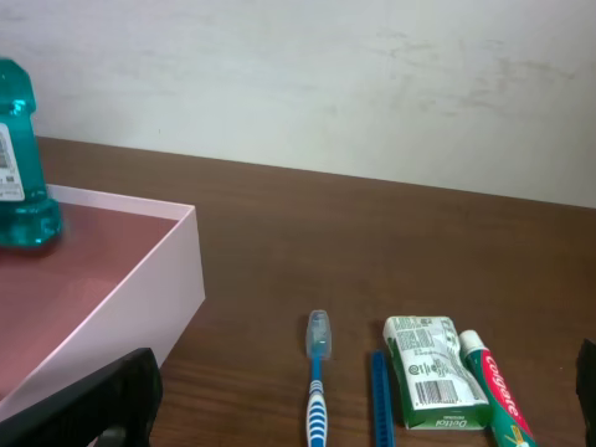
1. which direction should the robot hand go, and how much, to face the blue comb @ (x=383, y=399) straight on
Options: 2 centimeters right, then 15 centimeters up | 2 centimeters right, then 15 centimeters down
2 centimeters right, then 15 centimeters down
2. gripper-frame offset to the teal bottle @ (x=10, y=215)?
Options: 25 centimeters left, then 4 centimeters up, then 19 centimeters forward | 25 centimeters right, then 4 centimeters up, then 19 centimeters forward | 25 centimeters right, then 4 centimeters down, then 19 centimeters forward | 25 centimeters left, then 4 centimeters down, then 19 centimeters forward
25 centimeters left, then 4 centimeters down, then 19 centimeters forward
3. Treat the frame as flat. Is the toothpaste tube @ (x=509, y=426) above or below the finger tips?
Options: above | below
below
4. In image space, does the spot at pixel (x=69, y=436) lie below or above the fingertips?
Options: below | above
below
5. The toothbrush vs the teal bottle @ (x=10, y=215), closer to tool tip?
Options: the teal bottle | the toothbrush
the toothbrush
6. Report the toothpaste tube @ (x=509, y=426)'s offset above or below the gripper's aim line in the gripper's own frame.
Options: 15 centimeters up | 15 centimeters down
15 centimeters down
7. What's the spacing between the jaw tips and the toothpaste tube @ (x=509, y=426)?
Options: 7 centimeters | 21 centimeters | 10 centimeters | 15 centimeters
21 centimeters
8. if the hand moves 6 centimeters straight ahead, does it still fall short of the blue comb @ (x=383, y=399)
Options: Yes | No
Yes
